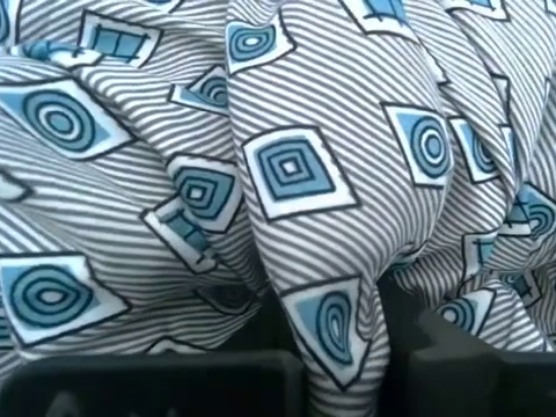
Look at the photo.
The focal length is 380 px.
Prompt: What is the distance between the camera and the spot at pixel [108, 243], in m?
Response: approximately 0.087 metres

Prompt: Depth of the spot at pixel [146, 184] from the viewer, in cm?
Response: approximately 9.4 centimetres

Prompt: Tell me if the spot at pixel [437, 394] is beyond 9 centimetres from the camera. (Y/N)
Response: N

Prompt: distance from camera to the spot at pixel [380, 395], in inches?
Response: approximately 2.7 inches

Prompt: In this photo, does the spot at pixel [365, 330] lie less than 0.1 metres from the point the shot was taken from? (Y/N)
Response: Y

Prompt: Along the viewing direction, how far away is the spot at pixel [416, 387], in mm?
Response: approximately 53 millimetres

